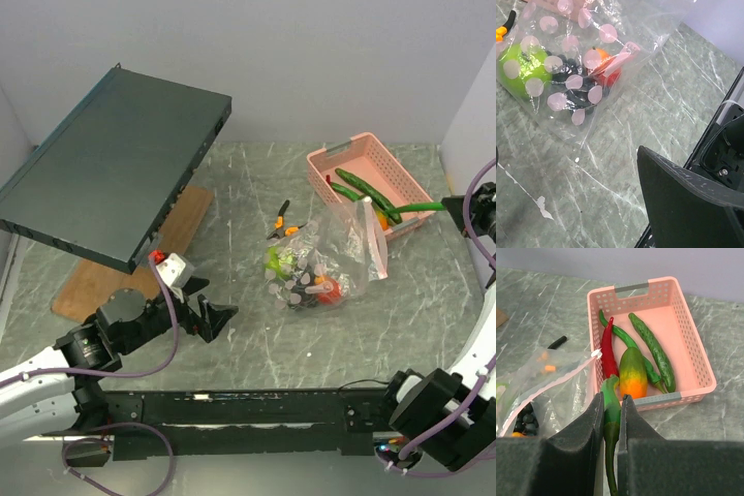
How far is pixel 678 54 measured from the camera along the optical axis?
1.939ft

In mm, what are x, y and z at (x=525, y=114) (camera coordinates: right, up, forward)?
(-143, 14, 351)

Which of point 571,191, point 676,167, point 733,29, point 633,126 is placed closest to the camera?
point 676,167

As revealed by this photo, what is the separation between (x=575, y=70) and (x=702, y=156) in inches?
10.59

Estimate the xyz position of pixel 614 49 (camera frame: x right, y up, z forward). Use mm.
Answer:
(-9, 101, 330)

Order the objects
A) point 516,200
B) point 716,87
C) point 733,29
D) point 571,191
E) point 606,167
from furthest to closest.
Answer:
point 733,29 > point 716,87 > point 606,167 > point 571,191 > point 516,200

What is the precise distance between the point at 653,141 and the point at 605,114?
0.094 meters

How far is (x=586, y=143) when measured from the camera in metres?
0.371

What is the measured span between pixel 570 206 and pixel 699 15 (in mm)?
585

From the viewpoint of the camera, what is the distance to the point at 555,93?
311 mm

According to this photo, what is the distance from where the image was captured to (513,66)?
300mm

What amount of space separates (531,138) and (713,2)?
0.559 m

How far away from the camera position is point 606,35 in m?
0.326

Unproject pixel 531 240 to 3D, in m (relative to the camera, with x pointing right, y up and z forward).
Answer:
(-0.105, -0.138, 0.273)

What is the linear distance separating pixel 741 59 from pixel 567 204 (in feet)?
1.969

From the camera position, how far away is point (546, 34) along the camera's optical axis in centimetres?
32.1

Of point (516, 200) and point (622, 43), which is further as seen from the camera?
point (622, 43)

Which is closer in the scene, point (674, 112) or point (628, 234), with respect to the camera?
point (628, 234)

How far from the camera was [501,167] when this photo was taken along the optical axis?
0.298 metres

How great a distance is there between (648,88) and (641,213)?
0.795 feet

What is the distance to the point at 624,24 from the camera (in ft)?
1.097

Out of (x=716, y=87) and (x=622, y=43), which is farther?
(x=716, y=87)

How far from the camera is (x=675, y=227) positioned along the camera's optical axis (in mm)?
97
